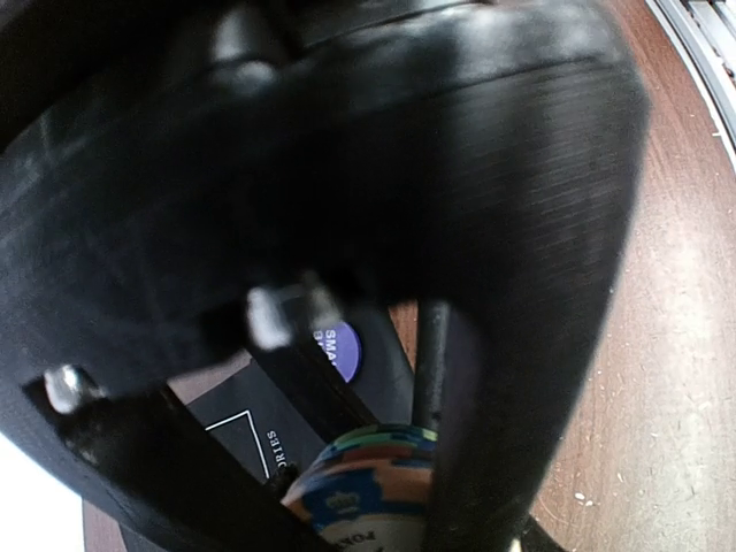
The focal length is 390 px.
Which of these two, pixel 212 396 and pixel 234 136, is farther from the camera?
pixel 212 396

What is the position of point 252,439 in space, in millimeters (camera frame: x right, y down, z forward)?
(-93, 112, 259)

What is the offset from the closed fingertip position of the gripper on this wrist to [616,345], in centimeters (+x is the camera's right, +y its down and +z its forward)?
(12.9, -2.0, 8.9)

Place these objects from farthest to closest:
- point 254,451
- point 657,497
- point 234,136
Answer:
point 254,451, point 657,497, point 234,136

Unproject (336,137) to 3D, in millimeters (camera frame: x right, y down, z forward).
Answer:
(-3, -12, 29)

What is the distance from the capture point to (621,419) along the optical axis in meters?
0.170

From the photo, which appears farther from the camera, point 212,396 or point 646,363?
point 212,396

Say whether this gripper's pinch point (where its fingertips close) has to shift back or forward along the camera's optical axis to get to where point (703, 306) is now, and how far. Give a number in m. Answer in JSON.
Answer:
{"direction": "forward", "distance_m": 0.071}

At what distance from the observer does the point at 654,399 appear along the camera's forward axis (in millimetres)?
165

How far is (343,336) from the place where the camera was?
0.766ft

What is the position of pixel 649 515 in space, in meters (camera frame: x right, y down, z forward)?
(0.144, 0.121, 0.146)

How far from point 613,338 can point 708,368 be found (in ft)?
0.201

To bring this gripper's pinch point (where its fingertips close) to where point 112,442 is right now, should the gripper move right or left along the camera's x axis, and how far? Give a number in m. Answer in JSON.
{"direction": "left", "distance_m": 0.036}

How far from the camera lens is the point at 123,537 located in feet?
0.972

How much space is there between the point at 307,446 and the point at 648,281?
234 millimetres

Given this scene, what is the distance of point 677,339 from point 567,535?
122mm

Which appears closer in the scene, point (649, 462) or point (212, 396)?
point (649, 462)

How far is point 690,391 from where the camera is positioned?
0.156 m

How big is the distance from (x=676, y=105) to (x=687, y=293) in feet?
0.460

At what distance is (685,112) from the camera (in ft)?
0.631

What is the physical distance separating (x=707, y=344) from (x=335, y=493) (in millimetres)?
212

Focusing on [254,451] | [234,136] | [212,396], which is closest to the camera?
[234,136]

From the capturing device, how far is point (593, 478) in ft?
0.548

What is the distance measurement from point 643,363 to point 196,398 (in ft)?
1.065

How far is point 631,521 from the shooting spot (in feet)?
0.491

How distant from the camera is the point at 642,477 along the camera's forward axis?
6.11 inches

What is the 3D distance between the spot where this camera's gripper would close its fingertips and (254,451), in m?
0.197
